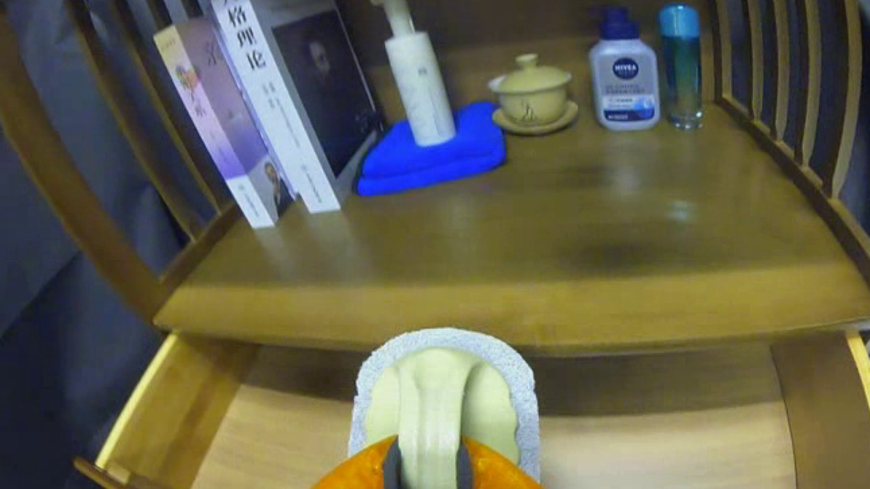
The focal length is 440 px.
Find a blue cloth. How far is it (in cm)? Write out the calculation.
Position in the image: (434, 155)
Opposite edges: (362, 167), (502, 132)
Size in the image = √((502 - 362)² + (167 - 132)²) = 144 px
Physical size ≈ 13.5 cm
Distance from the camera = focal length × physical size / size in the image = 440 × 13.5 / 144 = 41.2 cm
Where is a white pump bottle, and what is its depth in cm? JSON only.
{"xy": [416, 73], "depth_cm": 37.3}
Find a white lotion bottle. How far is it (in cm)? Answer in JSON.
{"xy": [624, 77], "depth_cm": 34.4}
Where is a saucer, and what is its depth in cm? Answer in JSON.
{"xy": [540, 128], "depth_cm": 40.1}
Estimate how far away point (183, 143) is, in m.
0.365
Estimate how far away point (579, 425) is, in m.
0.291
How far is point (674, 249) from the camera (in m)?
0.254
